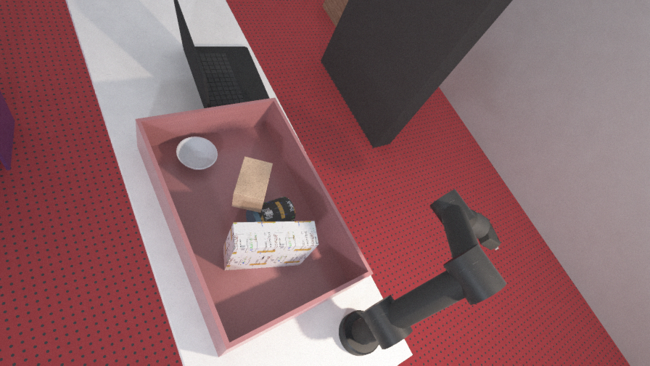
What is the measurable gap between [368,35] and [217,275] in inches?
80.14

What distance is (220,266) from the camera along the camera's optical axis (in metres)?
0.947

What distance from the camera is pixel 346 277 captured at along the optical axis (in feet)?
3.474

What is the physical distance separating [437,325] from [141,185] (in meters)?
1.830

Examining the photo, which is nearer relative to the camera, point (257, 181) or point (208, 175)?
point (257, 181)

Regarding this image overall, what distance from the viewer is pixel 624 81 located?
7.400 feet

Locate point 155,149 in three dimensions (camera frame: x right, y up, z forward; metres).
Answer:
(-0.475, 0.092, 1.045)

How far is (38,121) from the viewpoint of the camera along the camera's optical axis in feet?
6.283

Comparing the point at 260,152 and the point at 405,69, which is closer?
the point at 260,152

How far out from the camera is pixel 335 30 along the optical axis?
107.82 inches

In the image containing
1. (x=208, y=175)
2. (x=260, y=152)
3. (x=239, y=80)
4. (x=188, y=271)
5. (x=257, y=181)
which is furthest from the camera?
(x=239, y=80)

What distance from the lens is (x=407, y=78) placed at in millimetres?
2283

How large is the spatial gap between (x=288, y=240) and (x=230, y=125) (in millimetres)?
458

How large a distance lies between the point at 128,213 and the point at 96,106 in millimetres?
690

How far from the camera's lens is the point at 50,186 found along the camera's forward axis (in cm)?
178.1

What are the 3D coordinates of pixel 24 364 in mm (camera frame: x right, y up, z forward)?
(-1150, -695, 1426)

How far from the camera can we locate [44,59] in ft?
6.904

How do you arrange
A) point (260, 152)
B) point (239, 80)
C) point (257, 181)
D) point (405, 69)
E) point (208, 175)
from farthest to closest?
point (405, 69) > point (239, 80) > point (260, 152) > point (208, 175) > point (257, 181)

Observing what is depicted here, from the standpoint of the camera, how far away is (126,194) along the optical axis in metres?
1.893

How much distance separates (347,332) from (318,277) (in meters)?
0.163

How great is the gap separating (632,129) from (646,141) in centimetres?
10.2

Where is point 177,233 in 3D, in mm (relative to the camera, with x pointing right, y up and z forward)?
(-344, -118, 869)
